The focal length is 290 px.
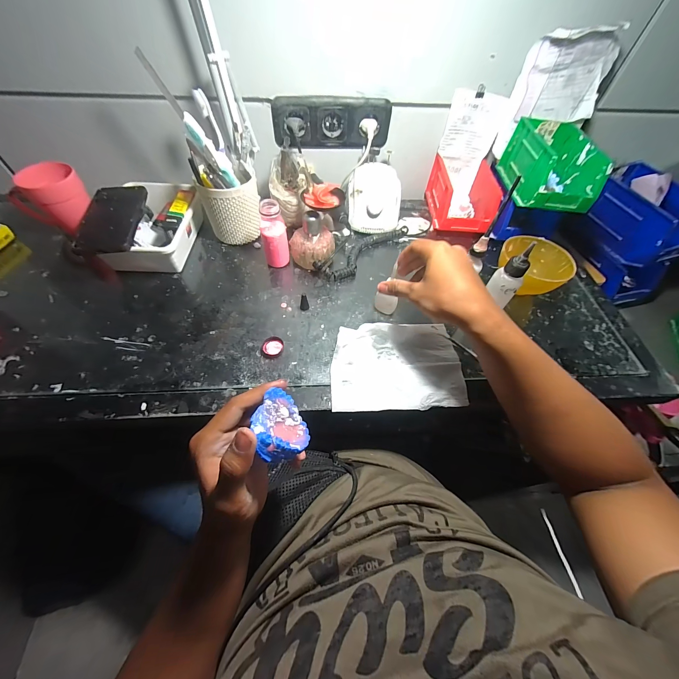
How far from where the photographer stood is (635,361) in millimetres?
432

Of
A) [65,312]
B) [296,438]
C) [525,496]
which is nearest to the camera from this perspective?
[296,438]

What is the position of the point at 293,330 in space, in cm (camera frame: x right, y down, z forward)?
(-7.0, -1.3, 43.6)

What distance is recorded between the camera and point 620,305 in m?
0.70

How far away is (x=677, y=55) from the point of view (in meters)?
0.62

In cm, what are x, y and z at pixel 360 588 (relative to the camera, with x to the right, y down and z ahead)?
(1.8, 21.5, 24.8)

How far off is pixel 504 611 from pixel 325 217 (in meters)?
0.58

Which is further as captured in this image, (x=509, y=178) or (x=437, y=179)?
(x=437, y=179)

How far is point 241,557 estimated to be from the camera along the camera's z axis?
0.926 feet

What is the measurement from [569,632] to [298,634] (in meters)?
0.19

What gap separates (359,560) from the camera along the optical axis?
27.8 cm

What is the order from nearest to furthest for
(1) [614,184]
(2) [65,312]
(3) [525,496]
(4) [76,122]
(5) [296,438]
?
(5) [296,438] < (2) [65,312] < (4) [76,122] < (1) [614,184] < (3) [525,496]

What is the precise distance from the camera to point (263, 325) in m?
0.44

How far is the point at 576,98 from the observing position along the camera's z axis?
1.587 ft

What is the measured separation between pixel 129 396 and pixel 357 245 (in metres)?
0.43

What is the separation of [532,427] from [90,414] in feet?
1.70

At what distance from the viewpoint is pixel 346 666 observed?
20.0cm

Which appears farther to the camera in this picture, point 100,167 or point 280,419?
point 100,167

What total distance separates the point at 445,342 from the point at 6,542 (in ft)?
3.56

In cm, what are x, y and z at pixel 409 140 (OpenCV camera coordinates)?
(14.2, -40.4, 58.1)

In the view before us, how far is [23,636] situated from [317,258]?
45.34 inches

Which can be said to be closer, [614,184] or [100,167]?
[100,167]

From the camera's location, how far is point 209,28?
383mm
